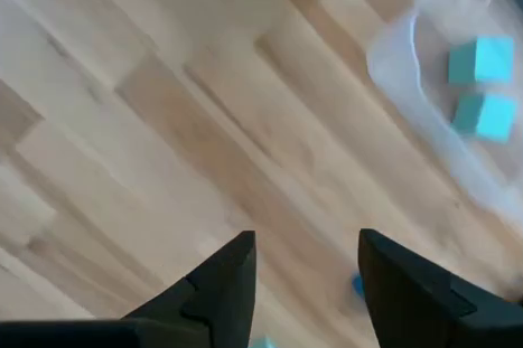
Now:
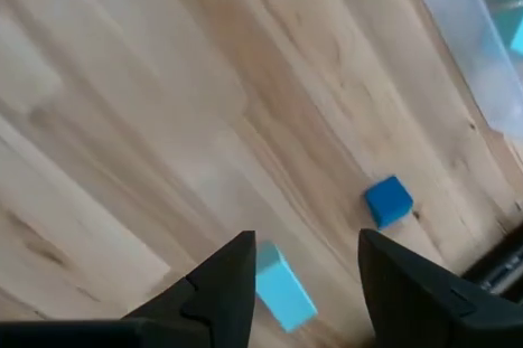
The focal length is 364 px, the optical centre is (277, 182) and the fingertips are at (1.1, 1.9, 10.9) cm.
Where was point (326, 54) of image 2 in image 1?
[296, 155]
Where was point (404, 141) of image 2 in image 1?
[388, 227]
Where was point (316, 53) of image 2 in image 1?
[287, 157]
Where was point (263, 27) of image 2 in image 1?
[236, 143]
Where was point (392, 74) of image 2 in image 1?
[365, 165]
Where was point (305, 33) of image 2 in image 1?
[275, 142]
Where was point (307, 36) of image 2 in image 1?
[278, 145]
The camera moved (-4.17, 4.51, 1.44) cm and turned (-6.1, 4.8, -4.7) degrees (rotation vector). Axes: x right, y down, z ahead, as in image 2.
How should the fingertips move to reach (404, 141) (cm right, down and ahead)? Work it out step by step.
Same point in image 1: (388, 227)
Lens distortion: small
Corrected for the turn = (388, 227) rotated by (6.1, -4.8, 4.7) degrees = (352, 195)
Parallax in y = 195 - 141 = 54 px
Pixels from centre = 195 - 182 = 13 px
Depth = (focal length * move down - pixels from centre * move ahead) / parallax = (364 * 4.51 - 13 * 1.44) / 54 = (1641.64 - 18.72) / 54 = 1622.92 / 54 = 30.1 cm
Right of the camera = (x - centre x) * depth / focal length = (404 - 277) * 30.1 / 364 = 10.5 cm
Down from the camera = (y - centre y) * depth / focal length = (141 - 182) * 30.1 / 364 = -3.4 cm
Offset = (right, down, depth) - fingertips = (10.5, -3.4, 30.1) - (1.1, 1.9, 10.9) = (9.4, -5.3, 19.2) cm
If I closed now, would that point be between the fingertips? no
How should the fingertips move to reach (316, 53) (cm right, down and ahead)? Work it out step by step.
Same point in image 1: (287, 157)
Lens distortion: small
Corrected for the turn = (287, 157) rotated by (6.1, -4.8, 4.7) degrees = (260, 117)
Parallax in y = 117 - 53 = 64 px
Pixels from centre = 117 - 182 = -65 px
Depth = (focal length * move down - pixels from centre * move ahead) / parallax = (364 * 4.51 - (-65) * 1.44) / 64 = (1641.64 - (-93.6)) / 64 = 1735.24 / 64 = 27.1 cm
Right of the camera = (x - centre x) * depth / focal length = (316 - 277) * 27.1 / 364 = 2.9 cm
Down from the camera = (y - centre y) * depth / focal length = (53 - 182) * 27.1 / 364 = -9.6 cm
Offset = (right, down, depth) - fingertips = (2.9, -9.6, 27.1) - (1.1, 1.9, 10.9) = (1.8, -11.5, 16.2) cm
If I closed now, would that point be between the fingertips? no
